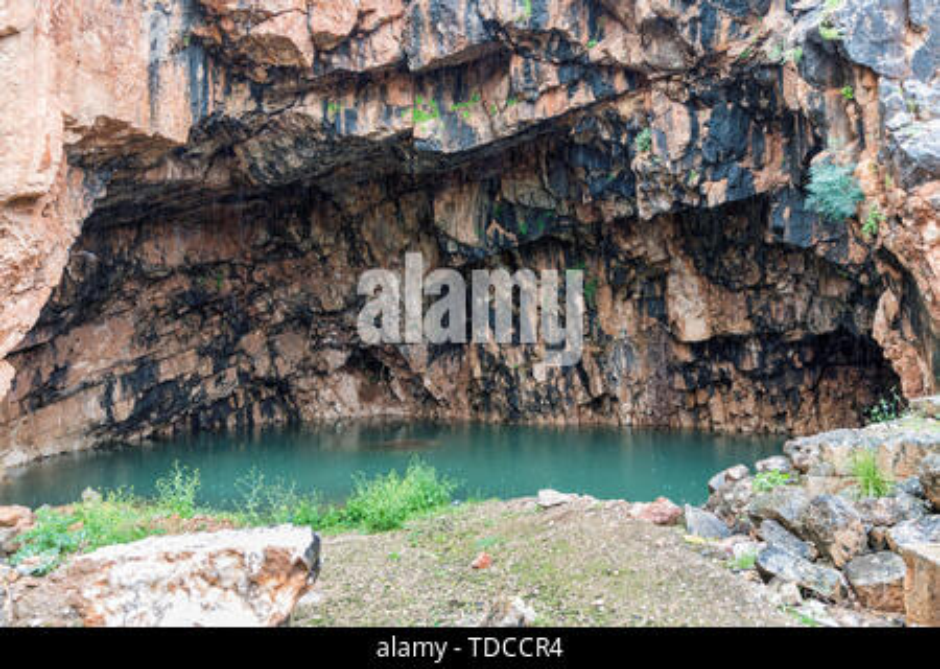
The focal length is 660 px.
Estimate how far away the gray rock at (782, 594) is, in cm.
493.8
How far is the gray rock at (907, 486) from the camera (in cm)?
606.8
